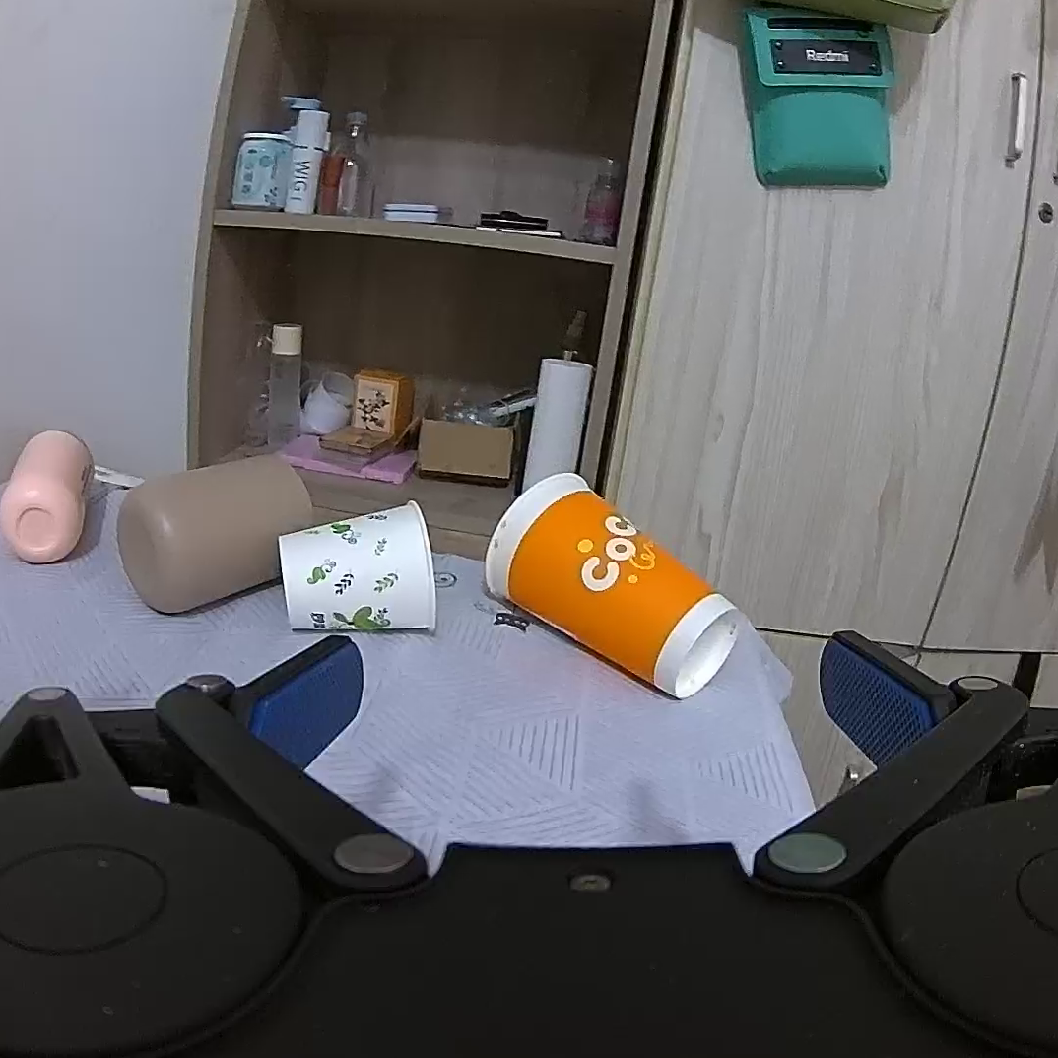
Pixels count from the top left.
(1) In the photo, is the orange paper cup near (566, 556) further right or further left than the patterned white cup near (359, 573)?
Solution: right
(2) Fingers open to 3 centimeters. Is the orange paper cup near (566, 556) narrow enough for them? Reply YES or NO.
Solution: NO
